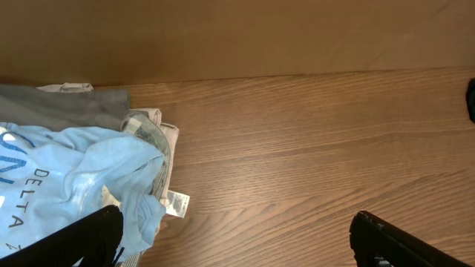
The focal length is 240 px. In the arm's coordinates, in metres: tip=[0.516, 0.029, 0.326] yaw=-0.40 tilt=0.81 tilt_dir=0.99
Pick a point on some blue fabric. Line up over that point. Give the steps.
Blue fabric: at (58, 165)
Where the gripper would land: (199, 218)
Error right in the image ≈ -0.174 m
Error up in the image ≈ 0.057 m
Image right, in the arm's axes = (cos(yaw), sin(yaw)) = (cos(-0.40), sin(-0.40)) = (0.921, -0.389)
Image up, in the arm's axes = (-sin(yaw), cos(yaw)) = (0.389, 0.921)
Move = error right × image right + error up × image up = -0.174 × (0.921, -0.389) + 0.057 × (0.389, 0.921) = (-0.138, 0.120) m
Target = tip + move = (0.516, 0.029) + (-0.138, 0.120) = (0.378, 0.149) m
Distance to move = √((-0.138)² + 0.120²) = 0.183 m
Lined up before the move (within 0.02 m)? 0.183 ≥ 0.02, so no
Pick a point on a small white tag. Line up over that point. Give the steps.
Small white tag: at (175, 203)
Where the gripper would land: (199, 218)
Error right in the image ≈ -0.041 m
Error up in the image ≈ 0.023 m
Image right, in the arm's axes = (cos(yaw), sin(yaw)) = (cos(-0.40), sin(-0.40)) = (0.921, -0.389)
Image up, in the arm's axes = (-sin(yaw), cos(yaw)) = (0.389, 0.921)
Move = error right × image right + error up × image up = -0.041 × (0.921, -0.389) + 0.023 × (0.389, 0.921) = (-0.029, 0.037) m
Target = tip + move = (0.516, 0.029) + (-0.029, 0.037) = (0.487, 0.066) m
Distance to move = √((-0.029)² + 0.037²) = 0.047 m
Lined up before the move (within 0.02 m)? 0.047 ≥ 0.02, so no
